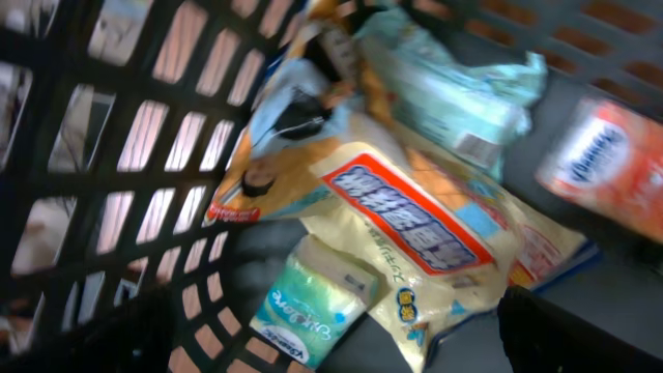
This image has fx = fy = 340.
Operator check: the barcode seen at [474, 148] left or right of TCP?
right
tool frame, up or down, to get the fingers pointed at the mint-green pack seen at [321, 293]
down
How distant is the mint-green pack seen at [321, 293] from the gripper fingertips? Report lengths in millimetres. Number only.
104
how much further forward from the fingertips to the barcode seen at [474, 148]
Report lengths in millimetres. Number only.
110
